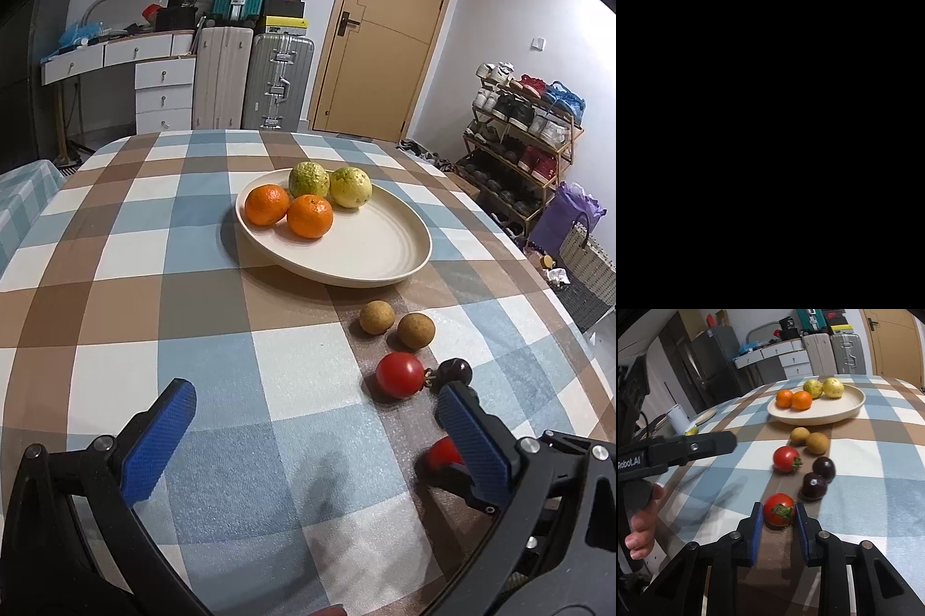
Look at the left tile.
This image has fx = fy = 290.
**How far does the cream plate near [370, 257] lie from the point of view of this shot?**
267 millimetres

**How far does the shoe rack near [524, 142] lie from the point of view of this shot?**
1114 millimetres

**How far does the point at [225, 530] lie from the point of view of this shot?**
110 millimetres

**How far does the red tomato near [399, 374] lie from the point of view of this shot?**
165 millimetres

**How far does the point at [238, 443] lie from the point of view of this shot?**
144 millimetres

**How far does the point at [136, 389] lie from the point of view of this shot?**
148 millimetres

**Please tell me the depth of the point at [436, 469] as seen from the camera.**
140 millimetres

